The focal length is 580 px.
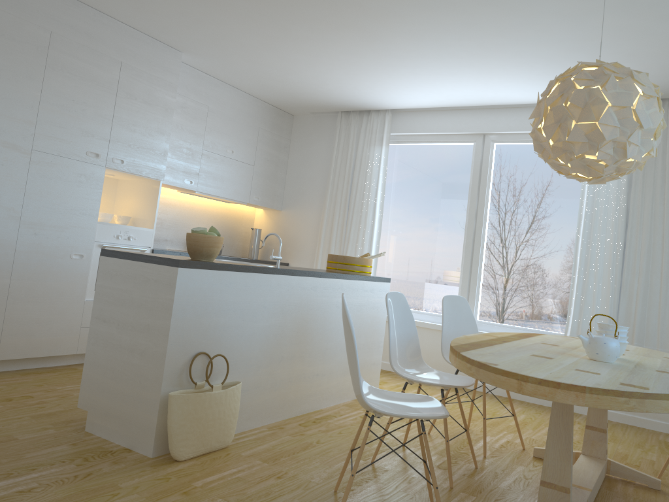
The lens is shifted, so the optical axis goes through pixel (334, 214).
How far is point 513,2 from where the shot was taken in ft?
11.4

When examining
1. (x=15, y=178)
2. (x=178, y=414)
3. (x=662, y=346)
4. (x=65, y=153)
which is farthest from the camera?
(x=662, y=346)

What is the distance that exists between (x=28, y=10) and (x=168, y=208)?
2.37 m

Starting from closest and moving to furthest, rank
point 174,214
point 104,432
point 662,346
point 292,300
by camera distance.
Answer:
1. point 104,432
2. point 292,300
3. point 662,346
4. point 174,214

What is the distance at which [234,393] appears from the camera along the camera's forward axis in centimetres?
303

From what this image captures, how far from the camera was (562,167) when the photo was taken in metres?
2.96

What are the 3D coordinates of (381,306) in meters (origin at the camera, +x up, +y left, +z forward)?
(-0.75, -0.39, 4.75)

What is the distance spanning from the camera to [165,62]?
4.97m

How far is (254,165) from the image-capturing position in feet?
20.9

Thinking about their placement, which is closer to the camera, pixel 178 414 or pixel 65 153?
pixel 178 414

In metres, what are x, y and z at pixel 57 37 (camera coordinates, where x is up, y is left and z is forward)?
(1.26, 1.97, 4.13)

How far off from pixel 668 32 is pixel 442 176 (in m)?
2.63

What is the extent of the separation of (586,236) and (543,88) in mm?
1337

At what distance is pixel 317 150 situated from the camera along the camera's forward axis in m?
6.68

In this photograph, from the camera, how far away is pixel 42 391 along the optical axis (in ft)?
12.0

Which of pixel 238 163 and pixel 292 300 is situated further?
pixel 238 163

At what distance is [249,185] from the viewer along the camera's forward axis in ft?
20.7

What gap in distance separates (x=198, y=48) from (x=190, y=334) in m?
2.92

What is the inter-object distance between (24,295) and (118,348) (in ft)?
4.91

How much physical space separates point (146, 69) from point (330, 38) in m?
1.59

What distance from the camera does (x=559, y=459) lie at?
7.50ft

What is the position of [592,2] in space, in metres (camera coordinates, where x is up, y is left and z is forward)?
(1.23, -1.50, 3.37)

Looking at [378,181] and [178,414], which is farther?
[378,181]
